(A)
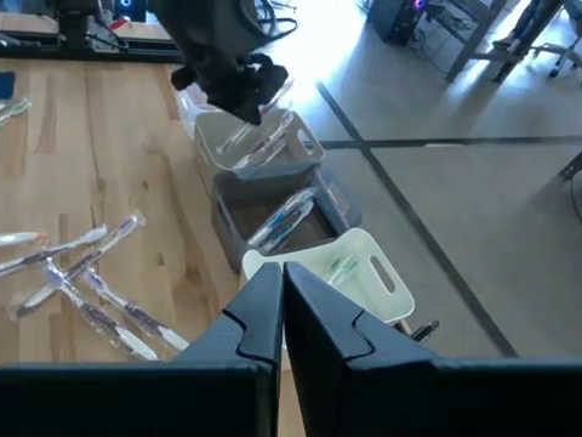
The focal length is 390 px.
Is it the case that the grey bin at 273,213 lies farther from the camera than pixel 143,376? Yes.
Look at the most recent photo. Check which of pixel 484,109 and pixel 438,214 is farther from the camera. Pixel 484,109.
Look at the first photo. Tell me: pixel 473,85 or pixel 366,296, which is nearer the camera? Pixel 366,296.
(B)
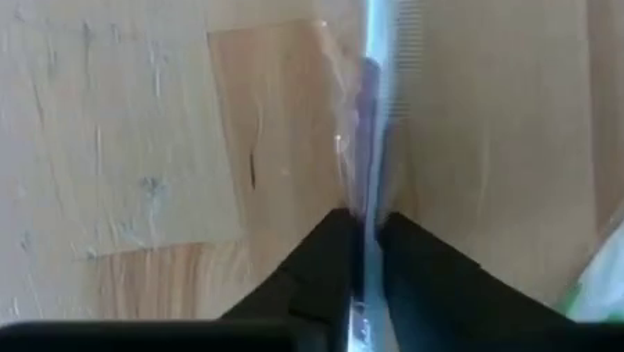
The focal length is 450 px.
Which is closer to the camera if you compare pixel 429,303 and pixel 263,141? Pixel 429,303.
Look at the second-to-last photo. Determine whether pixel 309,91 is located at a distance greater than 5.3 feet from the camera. Yes.
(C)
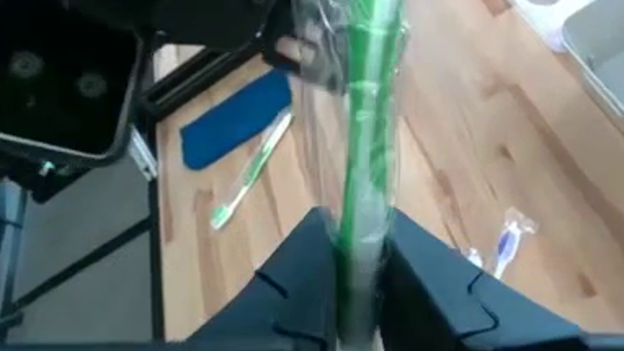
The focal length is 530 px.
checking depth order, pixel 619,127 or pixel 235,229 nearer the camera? Pixel 619,127.
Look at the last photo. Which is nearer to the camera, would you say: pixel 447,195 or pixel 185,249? Pixel 447,195.
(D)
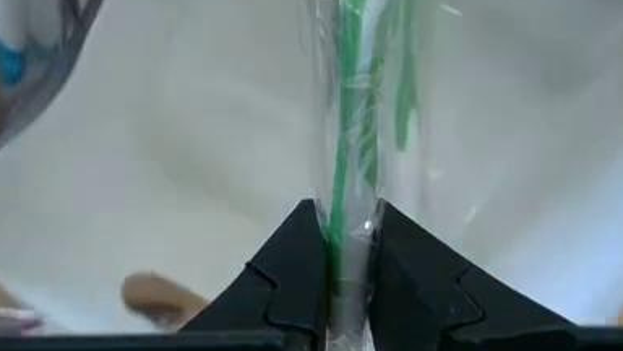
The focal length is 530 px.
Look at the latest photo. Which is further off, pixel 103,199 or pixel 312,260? Pixel 103,199.
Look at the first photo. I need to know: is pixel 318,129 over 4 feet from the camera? Yes.
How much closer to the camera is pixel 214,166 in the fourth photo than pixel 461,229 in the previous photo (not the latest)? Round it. 1 foot.
